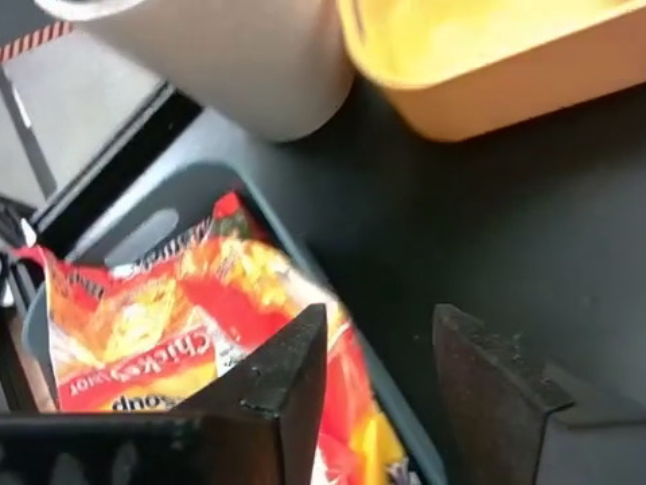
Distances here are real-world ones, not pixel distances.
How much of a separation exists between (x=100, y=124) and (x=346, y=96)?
5.471 feet

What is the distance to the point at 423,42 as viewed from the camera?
264 millimetres

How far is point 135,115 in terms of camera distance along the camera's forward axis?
334 mm

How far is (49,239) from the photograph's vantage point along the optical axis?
0.34 m

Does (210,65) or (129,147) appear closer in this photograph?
(210,65)

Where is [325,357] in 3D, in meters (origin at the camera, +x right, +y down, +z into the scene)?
(0.001, 0.025, 0.094)

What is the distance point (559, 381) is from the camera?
0.06 m

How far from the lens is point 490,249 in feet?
0.73

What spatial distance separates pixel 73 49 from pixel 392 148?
6.830ft

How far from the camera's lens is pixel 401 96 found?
18.2cm

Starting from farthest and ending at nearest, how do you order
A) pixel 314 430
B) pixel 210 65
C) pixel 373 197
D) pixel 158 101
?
pixel 158 101 > pixel 373 197 > pixel 210 65 > pixel 314 430

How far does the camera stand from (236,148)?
1.004 feet

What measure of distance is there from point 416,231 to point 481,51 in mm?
111

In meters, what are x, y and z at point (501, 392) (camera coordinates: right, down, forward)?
(0.029, 0.024, 0.068)

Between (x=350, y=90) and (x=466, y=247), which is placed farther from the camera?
(x=350, y=90)

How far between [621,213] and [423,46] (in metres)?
0.15

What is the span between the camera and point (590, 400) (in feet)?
0.19
